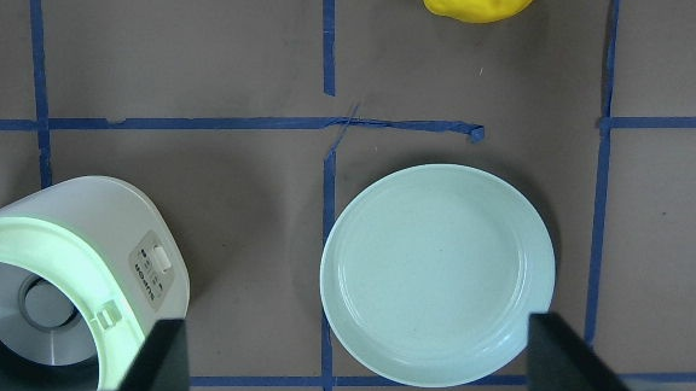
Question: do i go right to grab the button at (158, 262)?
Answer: No.

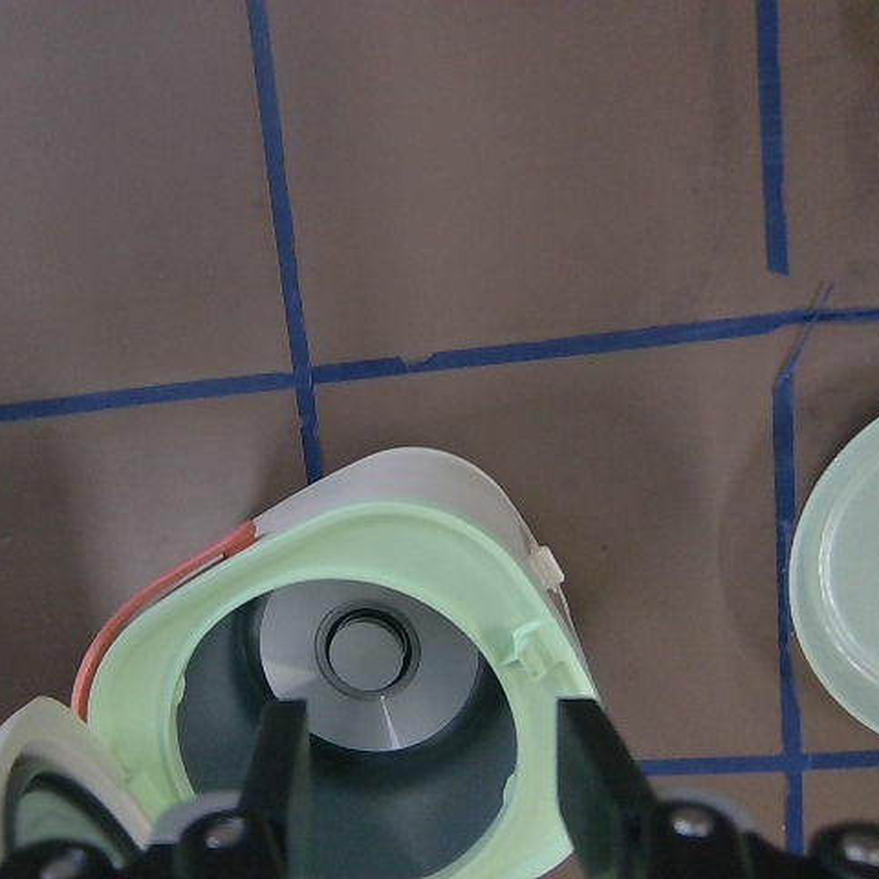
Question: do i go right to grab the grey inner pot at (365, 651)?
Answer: No.

